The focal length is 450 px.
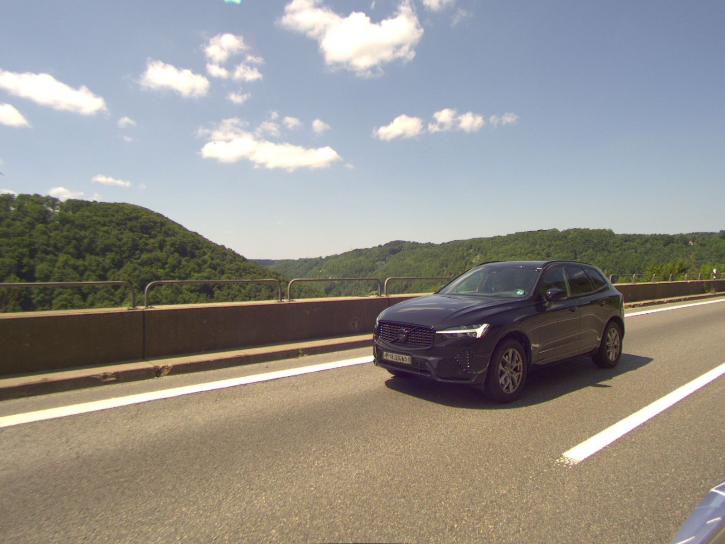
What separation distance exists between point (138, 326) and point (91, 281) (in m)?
0.88

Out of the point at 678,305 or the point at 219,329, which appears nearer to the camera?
the point at 219,329

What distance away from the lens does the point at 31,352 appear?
5.76 metres

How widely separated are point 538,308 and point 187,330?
202 inches

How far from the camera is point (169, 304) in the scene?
721 centimetres

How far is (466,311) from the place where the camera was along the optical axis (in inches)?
206

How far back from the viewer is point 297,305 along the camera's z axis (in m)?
8.35

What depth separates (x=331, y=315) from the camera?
883cm

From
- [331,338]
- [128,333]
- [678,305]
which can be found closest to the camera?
[128,333]

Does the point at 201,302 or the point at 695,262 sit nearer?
the point at 201,302

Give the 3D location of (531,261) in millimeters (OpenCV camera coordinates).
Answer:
(2445, -149, 6503)

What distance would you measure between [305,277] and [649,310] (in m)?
13.1

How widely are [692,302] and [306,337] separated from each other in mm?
18596

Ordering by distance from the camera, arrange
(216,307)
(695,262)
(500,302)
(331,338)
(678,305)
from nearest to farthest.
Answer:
(500,302) < (216,307) < (331,338) < (678,305) < (695,262)

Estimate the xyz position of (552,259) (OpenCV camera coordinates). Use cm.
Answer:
(277, -18, 655)

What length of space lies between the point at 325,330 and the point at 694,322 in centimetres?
1054

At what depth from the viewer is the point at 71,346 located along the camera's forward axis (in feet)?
19.9

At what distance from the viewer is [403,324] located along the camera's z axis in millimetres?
5708

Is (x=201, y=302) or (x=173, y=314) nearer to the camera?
(x=173, y=314)

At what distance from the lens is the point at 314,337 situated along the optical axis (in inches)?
334

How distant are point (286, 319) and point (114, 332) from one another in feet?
9.15

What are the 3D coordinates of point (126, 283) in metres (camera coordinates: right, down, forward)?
(-3.50, 0.15, 6.68)

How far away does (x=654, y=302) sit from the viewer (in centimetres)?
1860
